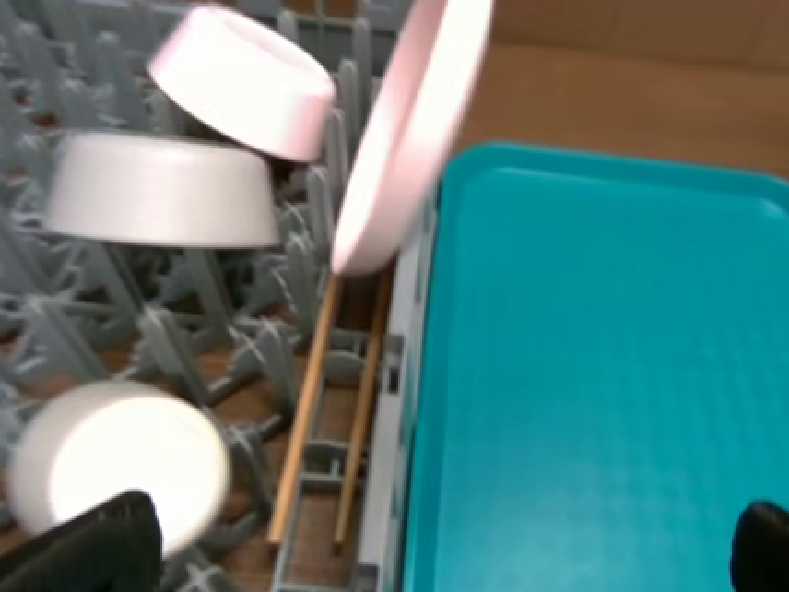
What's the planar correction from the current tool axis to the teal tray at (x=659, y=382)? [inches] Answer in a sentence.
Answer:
It's 5.2 inches right and 5.2 inches down.
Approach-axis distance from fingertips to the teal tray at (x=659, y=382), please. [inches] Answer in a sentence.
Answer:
The teal tray is 9.7 inches ahead.
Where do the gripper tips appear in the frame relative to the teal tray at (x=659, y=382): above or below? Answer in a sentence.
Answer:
The gripper tips appear below the teal tray at (x=659, y=382) in the frame.
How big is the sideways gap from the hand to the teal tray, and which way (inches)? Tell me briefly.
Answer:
Around 5.2 inches right.
